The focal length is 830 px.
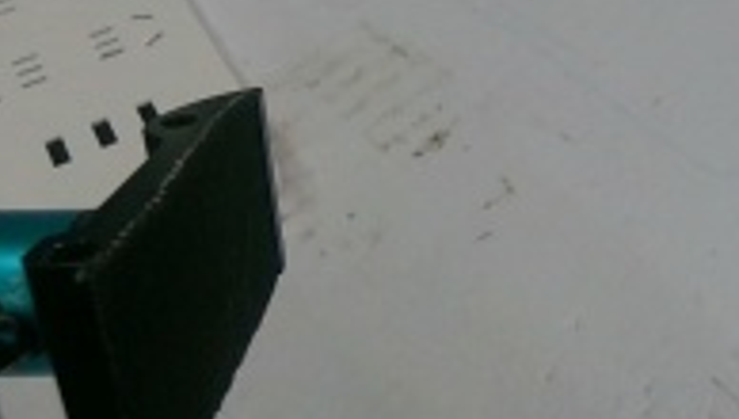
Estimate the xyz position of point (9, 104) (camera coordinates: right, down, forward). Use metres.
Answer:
(-0.111, -0.033, 0.283)

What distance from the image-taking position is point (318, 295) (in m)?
0.259

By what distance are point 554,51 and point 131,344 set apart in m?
0.261

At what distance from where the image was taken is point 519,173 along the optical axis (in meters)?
0.278

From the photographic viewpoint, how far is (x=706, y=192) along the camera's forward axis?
264mm

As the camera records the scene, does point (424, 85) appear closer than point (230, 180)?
No

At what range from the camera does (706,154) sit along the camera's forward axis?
0.274m

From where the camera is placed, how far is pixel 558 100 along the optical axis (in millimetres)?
297

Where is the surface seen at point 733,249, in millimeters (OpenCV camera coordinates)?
(116, 13, 249)

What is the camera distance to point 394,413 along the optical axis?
233 mm

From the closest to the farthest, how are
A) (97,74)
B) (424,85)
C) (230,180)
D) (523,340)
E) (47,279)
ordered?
1. (47,279)
2. (230,180)
3. (523,340)
4. (97,74)
5. (424,85)

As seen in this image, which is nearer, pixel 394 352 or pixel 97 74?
pixel 394 352

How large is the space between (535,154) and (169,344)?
213mm

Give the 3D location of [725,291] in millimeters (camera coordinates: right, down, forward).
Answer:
(109, 25, 241)

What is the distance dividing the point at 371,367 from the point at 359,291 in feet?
0.086

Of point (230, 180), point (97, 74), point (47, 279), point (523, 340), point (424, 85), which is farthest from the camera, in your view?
point (424, 85)

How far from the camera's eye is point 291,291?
0.262 meters

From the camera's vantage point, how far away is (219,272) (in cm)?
9.9

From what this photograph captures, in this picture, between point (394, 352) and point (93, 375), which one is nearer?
point (93, 375)

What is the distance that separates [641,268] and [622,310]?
0.056ft

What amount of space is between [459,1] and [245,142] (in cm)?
24.7

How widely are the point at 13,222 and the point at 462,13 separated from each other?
265 mm

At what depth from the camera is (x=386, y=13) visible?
0.338m
